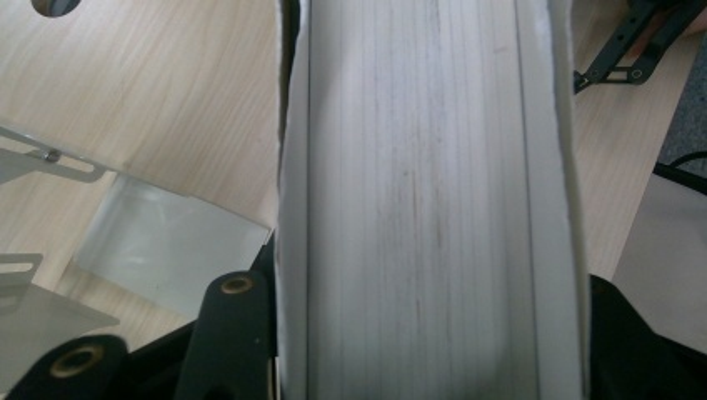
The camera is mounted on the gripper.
1. what's the real distance the point at x=234, y=285 to the point at x=135, y=94
[A] 960 millimeters [B] 162 millimeters [C] 293 millimeters [D] 530 millimeters
C
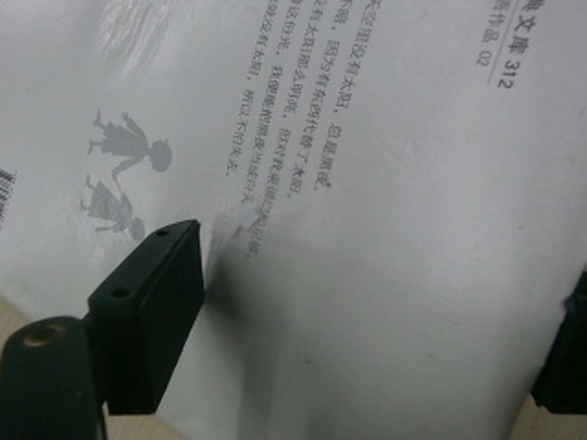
2. what's the real distance the point at x=540, y=378 to the point at x=299, y=195
[A] 281 millimeters [B] 55 millimeters [C] 163 millimeters [D] 95 millimeters
B
